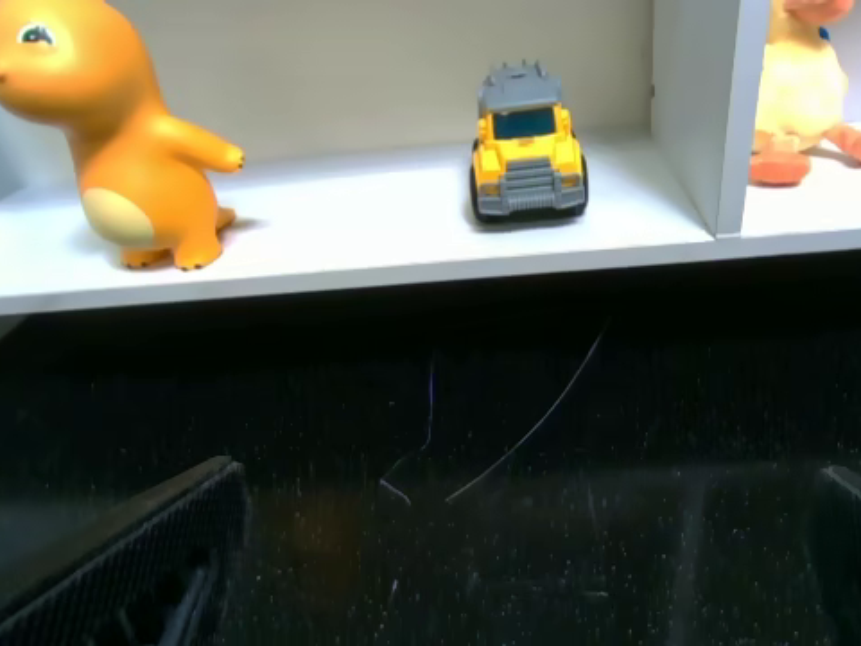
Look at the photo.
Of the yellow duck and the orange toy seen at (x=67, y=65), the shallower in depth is the orange toy.
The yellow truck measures 53 mm across.
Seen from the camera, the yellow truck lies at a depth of 296 mm.
